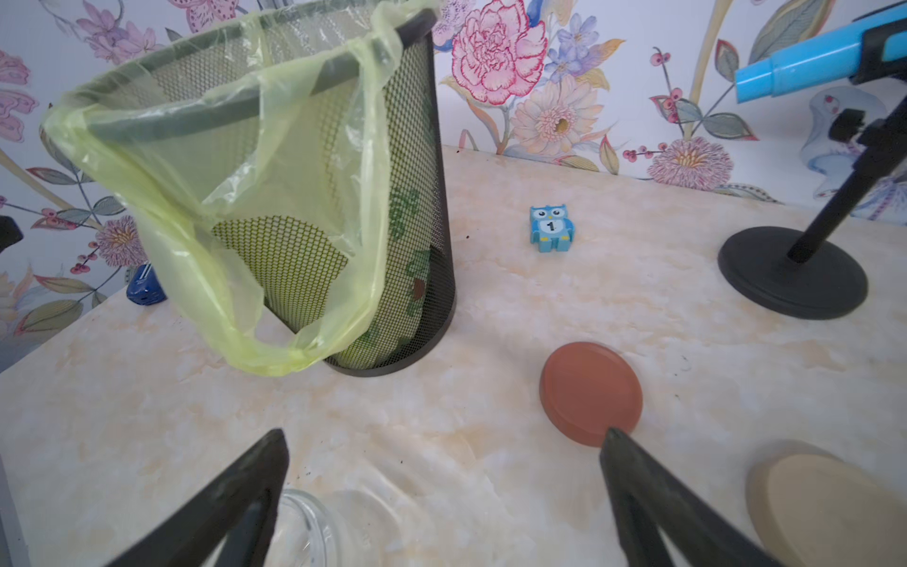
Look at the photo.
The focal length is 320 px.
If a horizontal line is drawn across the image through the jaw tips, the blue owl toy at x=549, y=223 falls above it.
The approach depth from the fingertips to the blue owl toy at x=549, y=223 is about 13.4 inches.
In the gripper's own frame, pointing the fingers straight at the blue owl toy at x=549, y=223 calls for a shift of 5.4 inches to the right and 1.8 inches down.
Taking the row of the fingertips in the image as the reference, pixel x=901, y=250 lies above it.
